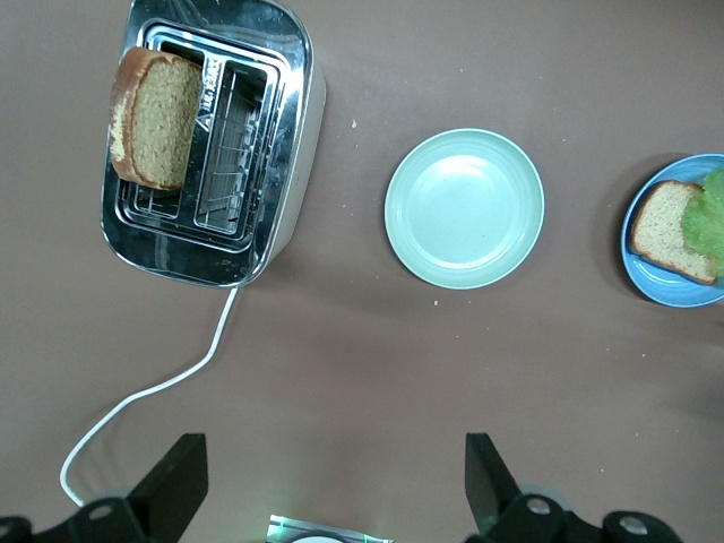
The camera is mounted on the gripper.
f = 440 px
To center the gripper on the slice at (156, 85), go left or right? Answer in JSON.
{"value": "left"}
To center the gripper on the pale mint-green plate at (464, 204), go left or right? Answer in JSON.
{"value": "right"}
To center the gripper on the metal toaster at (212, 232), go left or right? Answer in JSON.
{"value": "left"}
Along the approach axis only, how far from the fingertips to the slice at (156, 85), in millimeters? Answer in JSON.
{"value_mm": 183}
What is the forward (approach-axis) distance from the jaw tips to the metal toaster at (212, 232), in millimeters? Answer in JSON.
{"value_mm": 229}
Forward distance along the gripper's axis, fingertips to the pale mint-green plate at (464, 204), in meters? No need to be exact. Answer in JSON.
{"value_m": 0.41}
